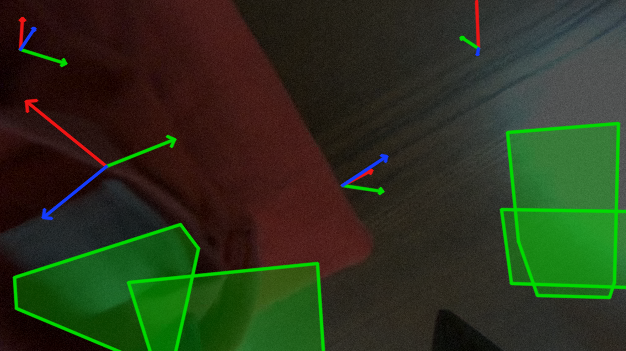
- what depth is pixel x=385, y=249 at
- 0.202 metres
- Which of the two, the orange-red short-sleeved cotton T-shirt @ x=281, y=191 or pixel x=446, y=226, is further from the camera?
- pixel x=446, y=226
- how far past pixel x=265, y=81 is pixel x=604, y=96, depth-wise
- 0.034 metres
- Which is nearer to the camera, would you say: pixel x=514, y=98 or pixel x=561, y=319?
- pixel x=514, y=98
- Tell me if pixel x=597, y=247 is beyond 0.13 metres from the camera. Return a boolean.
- true
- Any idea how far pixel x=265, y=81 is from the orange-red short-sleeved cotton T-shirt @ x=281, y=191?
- 0.041 metres
